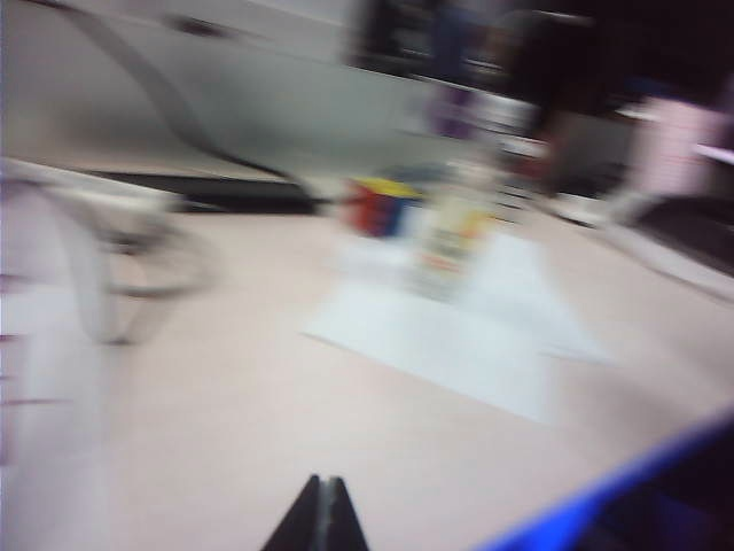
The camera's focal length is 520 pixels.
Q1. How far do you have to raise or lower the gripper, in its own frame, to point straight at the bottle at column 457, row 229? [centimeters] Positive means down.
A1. 12.2

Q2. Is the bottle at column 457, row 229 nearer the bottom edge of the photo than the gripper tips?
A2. no

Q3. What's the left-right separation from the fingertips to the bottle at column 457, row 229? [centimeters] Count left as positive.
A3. -8.3

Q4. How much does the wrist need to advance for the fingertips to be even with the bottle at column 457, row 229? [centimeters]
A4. 39.6

